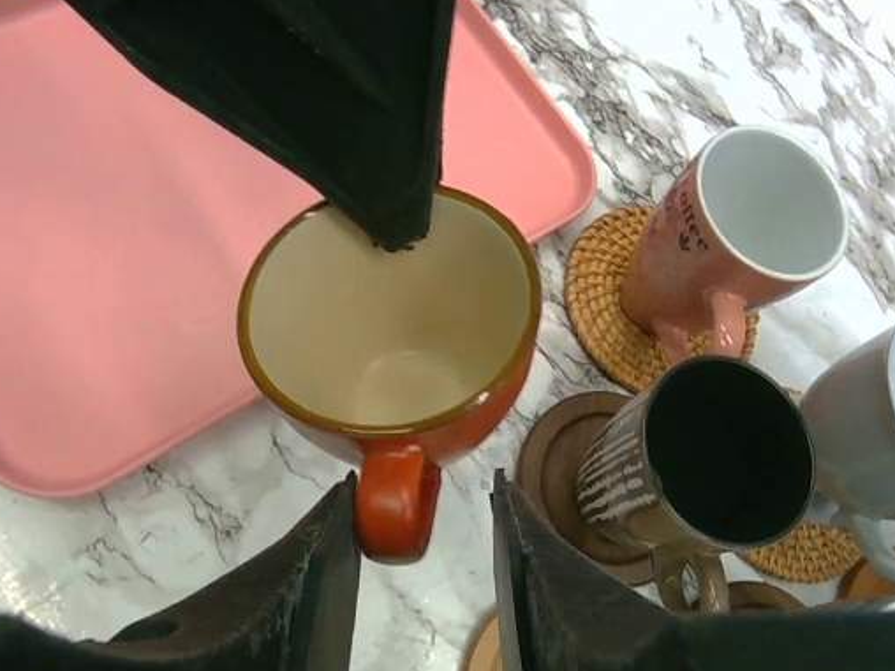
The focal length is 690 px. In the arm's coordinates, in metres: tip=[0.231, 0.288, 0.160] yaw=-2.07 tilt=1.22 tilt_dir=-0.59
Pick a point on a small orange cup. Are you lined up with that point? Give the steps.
Small orange cup: at (393, 356)
Spot straight below the gripper: (427, 500)
Offset right in the image: about -0.006 m
Offset up in the image: about 0.040 m
Image right, in the arm's axes = (cos(yaw), sin(yaw)) = (cos(-2.07), sin(-2.07)) = (-0.479, -0.878)
Image up, in the arm's axes = (-sin(yaw), cos(yaw)) = (0.878, -0.479)
Move = offset right * image right + offset up * image up = -0.006 * (-0.479, -0.878) + 0.040 * (0.878, -0.479) = (0.038, -0.014) m
Target = tip + move = (0.231, 0.288) + (0.038, -0.014) = (0.269, 0.274) m
Length of the move = sqrt(0.038^2 + (-0.014)^2) = 0.040 m
Lined up (within 0.02 m)? 0.040 >= 0.02, so no
